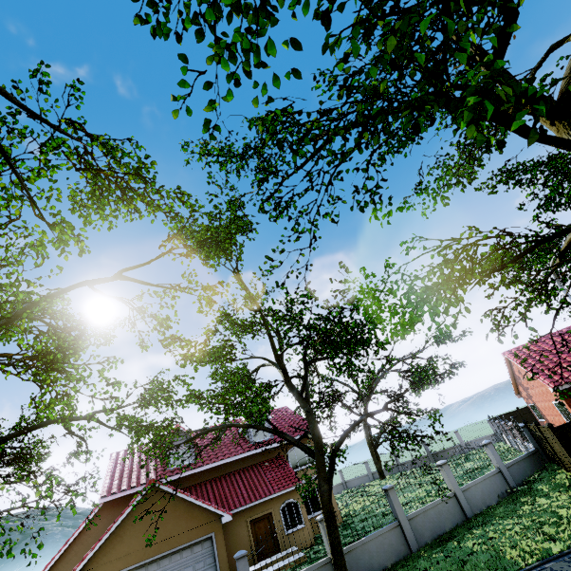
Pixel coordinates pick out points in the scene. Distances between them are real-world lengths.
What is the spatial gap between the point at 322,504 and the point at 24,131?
1468 cm

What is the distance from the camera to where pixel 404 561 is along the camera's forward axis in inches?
498

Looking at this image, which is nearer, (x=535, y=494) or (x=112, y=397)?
(x=112, y=397)

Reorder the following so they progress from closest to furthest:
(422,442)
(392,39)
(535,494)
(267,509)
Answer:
1. (392,39)
2. (535,494)
3. (267,509)
4. (422,442)

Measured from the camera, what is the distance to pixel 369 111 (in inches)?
206

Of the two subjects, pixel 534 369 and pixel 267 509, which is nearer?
pixel 267 509

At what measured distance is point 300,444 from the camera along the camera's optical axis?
41.4ft

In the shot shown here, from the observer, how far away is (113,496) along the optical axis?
18.6 metres

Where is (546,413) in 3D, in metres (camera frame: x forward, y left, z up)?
(23.13, -19.76, -9.68)

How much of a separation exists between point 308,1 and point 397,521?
59.3 ft

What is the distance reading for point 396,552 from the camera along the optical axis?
43.1ft

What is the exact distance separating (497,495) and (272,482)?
13.1 m

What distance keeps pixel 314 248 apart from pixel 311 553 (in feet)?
61.3

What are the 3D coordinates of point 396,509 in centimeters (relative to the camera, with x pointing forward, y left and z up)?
(1402, -510, -1038)

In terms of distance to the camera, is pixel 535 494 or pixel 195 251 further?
pixel 535 494

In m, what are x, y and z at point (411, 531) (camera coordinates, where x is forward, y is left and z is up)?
(13.69, -5.66, -11.12)

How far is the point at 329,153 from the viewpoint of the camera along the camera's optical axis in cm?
407

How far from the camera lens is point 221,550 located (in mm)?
14614

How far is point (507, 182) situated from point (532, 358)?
13838 millimetres

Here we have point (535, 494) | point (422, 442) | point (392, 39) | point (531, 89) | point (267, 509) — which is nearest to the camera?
point (392, 39)

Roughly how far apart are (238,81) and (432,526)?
1883 cm

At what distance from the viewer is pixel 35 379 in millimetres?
9939

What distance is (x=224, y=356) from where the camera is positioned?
1568cm
